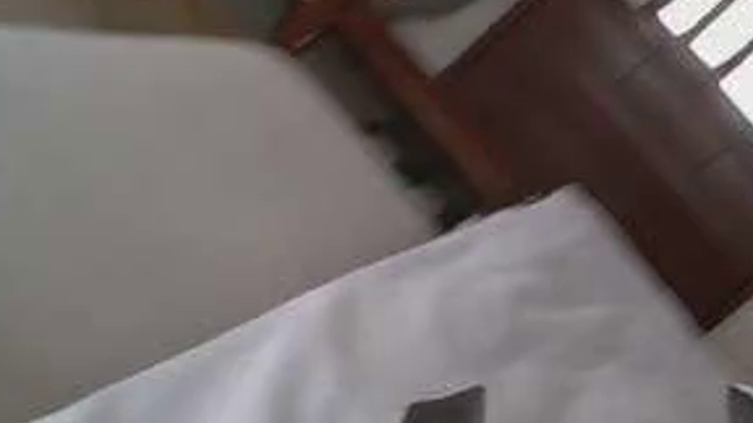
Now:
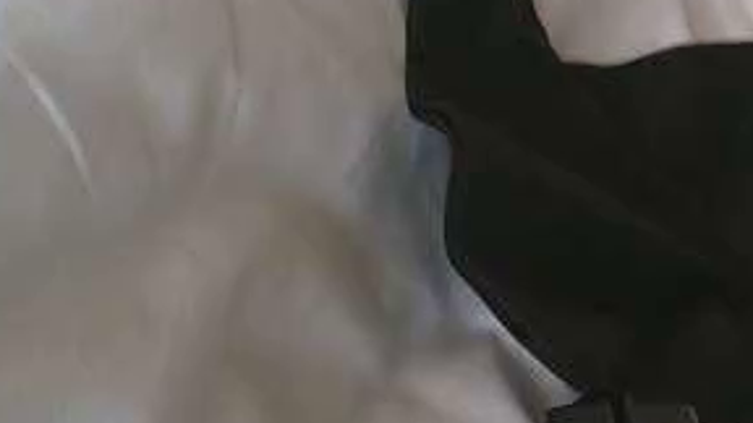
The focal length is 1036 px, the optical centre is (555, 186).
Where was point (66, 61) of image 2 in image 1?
out of view
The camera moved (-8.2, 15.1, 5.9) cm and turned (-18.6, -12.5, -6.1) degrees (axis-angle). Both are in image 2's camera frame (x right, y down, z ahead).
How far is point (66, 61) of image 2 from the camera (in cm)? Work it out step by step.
In image 1: out of view, so can't triangulate
Estimated depth ≈ 17.0 cm
